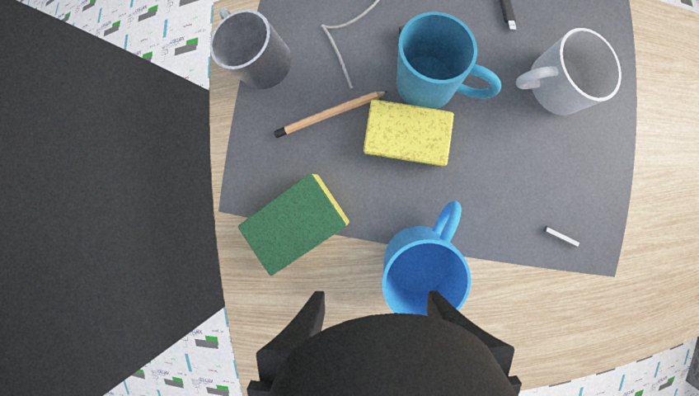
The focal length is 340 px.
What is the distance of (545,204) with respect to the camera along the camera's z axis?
34.9 cm

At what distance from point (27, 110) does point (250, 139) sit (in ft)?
1.05

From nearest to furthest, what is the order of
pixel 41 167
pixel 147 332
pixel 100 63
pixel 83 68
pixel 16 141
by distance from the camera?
pixel 16 141, pixel 41 167, pixel 83 68, pixel 100 63, pixel 147 332

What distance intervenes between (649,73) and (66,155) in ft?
2.75

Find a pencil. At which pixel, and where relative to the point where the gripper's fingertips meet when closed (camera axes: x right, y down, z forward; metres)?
(328, 113), offset (-0.037, -0.148, 0.194)

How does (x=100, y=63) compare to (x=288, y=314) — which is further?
(x=100, y=63)

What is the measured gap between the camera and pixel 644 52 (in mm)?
318

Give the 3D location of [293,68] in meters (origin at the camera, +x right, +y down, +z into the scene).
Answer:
(-0.066, -0.152, 0.376)

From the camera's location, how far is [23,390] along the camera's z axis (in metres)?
0.23

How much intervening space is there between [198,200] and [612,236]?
80.4cm

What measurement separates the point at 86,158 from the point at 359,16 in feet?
1.46

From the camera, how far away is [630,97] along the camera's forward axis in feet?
1.07

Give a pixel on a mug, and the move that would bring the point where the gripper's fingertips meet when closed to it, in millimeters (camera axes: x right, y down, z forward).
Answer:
(425, 266), offset (70, 21, 194)

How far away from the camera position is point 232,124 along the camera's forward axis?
38.7 centimetres

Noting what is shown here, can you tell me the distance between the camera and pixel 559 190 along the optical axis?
1.134ft

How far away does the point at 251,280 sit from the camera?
39.3 cm

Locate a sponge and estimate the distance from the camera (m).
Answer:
[293, 223], 0.348 m

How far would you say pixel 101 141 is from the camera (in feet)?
1.45

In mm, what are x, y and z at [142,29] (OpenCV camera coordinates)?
(-993, -807, 1272)
